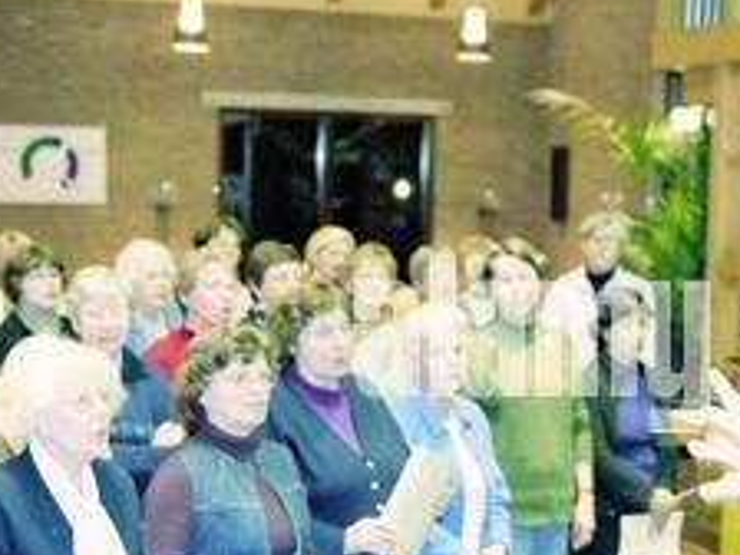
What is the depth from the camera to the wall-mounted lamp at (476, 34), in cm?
972.7
